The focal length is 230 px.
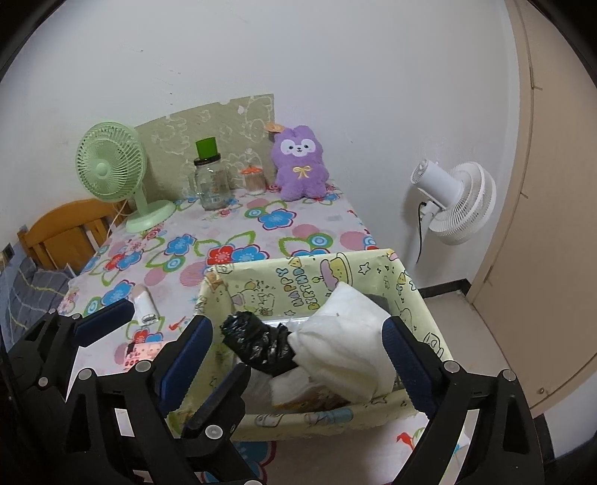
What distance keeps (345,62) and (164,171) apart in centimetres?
64.9

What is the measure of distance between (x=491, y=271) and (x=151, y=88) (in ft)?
5.38

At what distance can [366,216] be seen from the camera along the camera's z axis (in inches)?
31.36

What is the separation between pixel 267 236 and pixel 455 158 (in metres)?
0.78

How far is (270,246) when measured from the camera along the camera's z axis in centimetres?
41.8

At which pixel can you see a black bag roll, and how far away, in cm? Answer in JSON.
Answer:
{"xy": [258, 341], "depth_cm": 18.7}

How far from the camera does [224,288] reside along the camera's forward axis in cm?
23.0

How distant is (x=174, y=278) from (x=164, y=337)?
0.415 feet

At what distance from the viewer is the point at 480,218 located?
471 millimetres

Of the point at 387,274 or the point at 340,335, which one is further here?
the point at 387,274

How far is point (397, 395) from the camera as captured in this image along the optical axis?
11.3cm

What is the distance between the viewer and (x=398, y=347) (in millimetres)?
92

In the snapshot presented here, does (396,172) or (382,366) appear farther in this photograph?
(396,172)

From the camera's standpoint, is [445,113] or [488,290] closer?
[445,113]

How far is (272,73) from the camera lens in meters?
0.49

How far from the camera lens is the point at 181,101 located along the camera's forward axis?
0.50 meters

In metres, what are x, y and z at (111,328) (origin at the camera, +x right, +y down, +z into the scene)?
(-0.131, 0.051, 0.117)

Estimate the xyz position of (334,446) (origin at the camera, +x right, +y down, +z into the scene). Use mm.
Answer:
(36, 178, 157)
